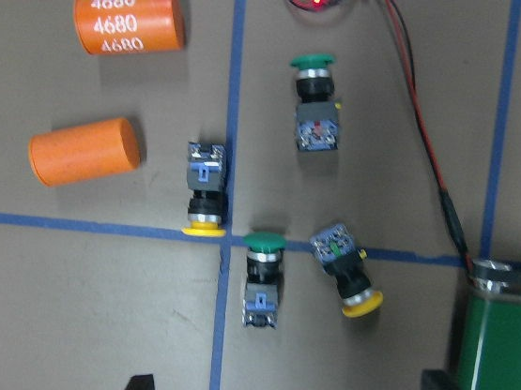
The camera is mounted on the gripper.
After an up-down flip of the picture, where would the green-capped button at (261, 243) sit relative to the plain orange cylinder at (100, 149): right or left?
(A) left
(B) right
Answer: B
From the camera's view, does putting your hand on the left side of the plain orange cylinder at (100, 149) and pushing move the plain orange cylinder at (100, 149) toward the green-capped button at (261, 243)?
(A) no
(B) yes
Answer: B
Calling sorted(objects, key=lambda o: o.y) on pixel coordinates with y pointing down, which is first, the green-capped button at (261, 243) or the plain orange cylinder at (100, 149)?
(A) the plain orange cylinder
(B) the green-capped button
Answer: A
If a scanner read this picture from top to bottom, which of the plain orange cylinder at (100, 149) or the green-capped button at (261, 243) would get scanned last?
(A) the green-capped button
(B) the plain orange cylinder
Answer: A
